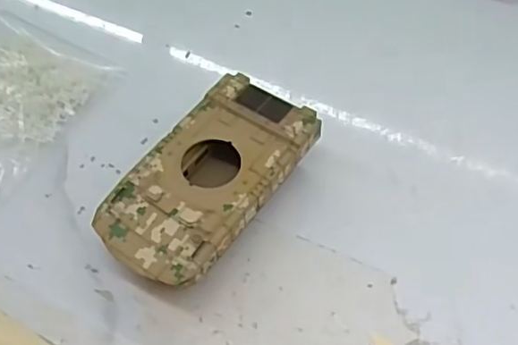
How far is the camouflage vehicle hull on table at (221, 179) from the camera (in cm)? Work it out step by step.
Edge pixels: (275, 96), (129, 266)
Actual size ~ 9.4 cm
Apparent size = sqrt((275 - 129)**2 + (266 - 96)**2) = 224 px
Focal length ~ 600 px
Distance from the camera = focal length * actual size / apparent size = 600 * 9.4 / 224 = 25.2 cm
